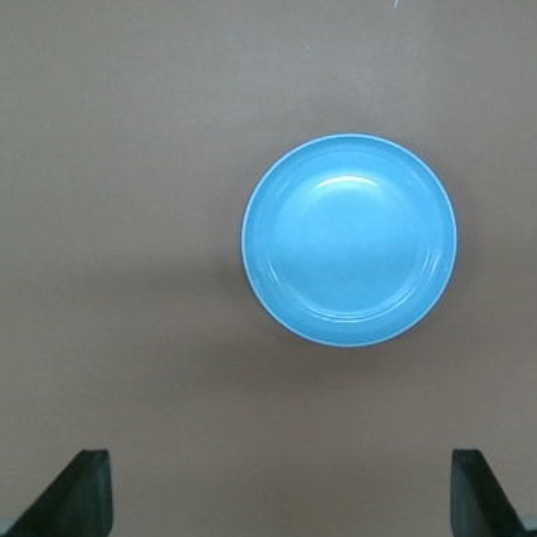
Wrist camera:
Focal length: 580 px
Which vertical adjustment, up or down in the camera picture, aims the jaws straight at the blue plate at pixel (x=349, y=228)? Answer: up
Does the end effector need a leftward or rightward shift to align with the blue plate? Answer: right
With 1000mm more along my pointing direction, would I still be short of the blue plate? True or false? Answer: False.
